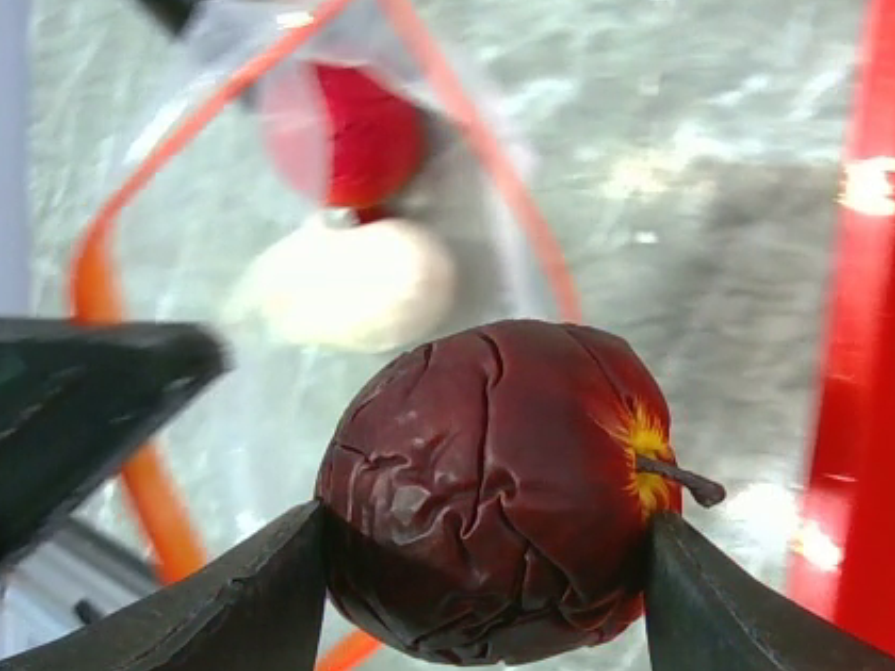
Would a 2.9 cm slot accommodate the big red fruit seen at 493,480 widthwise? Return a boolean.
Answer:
false
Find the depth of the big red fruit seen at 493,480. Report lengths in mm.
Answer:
around 124 mm
